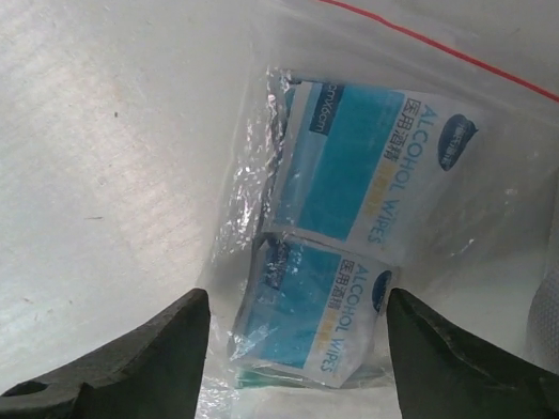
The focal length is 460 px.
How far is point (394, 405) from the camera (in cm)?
17.9
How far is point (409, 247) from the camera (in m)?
0.14
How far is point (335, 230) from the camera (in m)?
0.13
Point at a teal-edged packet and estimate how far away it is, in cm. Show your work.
Pixel: (320, 286)
Opposite edges: (246, 294), (373, 330)
Apparent size = √((373 − 246)² + (330 − 294)²) = 132 px
Real size ≈ 4.2 cm
Depth = focal length × real size ÷ apparent size = 460 × 4.2 ÷ 132 = 14.6 cm
